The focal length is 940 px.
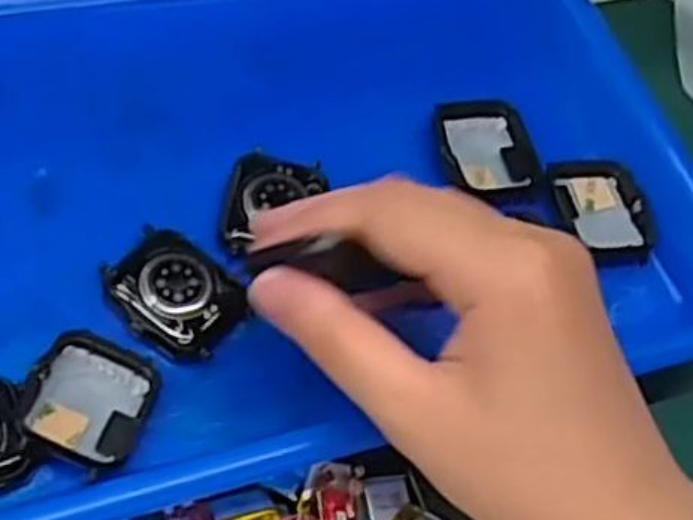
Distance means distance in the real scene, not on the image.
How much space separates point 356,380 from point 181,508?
7.8 centimetres

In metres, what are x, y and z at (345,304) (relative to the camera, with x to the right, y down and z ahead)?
(-0.001, 0.012, 0.253)

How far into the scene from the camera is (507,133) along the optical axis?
0.389 meters

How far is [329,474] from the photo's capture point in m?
0.298

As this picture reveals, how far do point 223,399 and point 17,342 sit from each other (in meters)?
0.069

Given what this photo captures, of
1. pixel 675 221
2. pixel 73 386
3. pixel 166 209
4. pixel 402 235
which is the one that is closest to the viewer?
pixel 402 235

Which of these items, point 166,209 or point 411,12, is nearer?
point 166,209

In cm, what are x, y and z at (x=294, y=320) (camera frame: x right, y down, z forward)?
(-1.4, 1.7, 25.5)

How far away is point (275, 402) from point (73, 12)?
0.180m

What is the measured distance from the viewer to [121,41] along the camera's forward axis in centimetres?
37.3

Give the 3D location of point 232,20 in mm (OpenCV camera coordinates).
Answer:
(-48, -96, 392)

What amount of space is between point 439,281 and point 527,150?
0.507ft

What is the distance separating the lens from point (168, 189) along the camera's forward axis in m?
0.342

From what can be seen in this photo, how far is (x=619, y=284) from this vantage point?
382 millimetres

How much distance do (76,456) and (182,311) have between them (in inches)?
2.35

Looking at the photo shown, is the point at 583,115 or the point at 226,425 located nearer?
the point at 226,425

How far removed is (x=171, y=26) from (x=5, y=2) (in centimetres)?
6.5

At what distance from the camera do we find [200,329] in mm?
307

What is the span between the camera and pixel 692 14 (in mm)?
454

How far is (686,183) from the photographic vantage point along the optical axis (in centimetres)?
38.1

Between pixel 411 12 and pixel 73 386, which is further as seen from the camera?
pixel 411 12

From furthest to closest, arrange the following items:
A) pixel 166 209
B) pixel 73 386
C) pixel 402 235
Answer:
1. pixel 166 209
2. pixel 73 386
3. pixel 402 235

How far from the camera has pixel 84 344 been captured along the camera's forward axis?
0.293m
